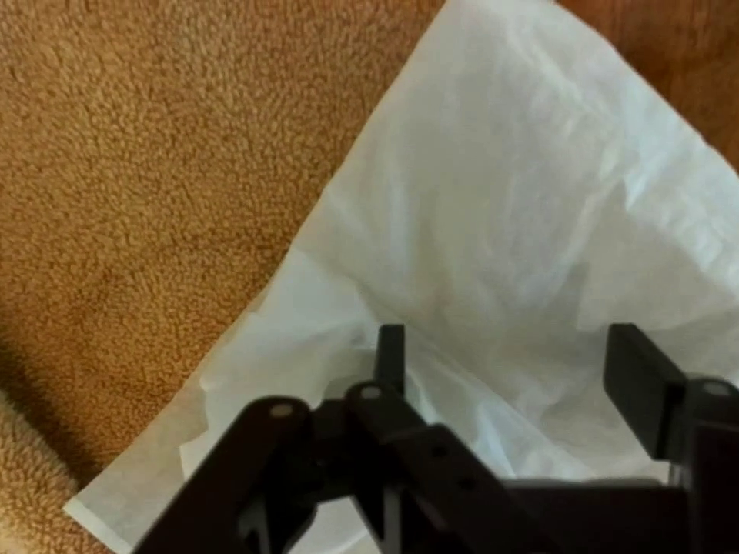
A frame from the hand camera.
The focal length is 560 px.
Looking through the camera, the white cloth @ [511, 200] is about 6.2 in away.
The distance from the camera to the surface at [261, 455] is 4.0 in.
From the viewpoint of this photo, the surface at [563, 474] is 6.9 in away.
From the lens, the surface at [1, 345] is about 7.7 in away.
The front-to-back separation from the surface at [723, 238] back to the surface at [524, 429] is 0.9 in.
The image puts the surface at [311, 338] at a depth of 6.9 in.
